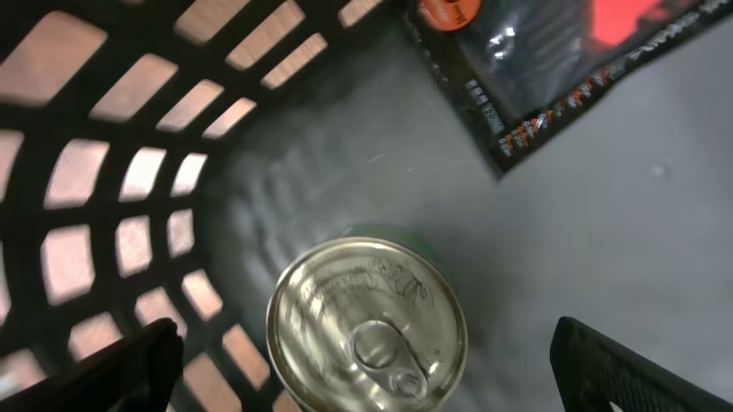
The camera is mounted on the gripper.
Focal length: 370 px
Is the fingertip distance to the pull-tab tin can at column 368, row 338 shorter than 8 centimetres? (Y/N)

Y

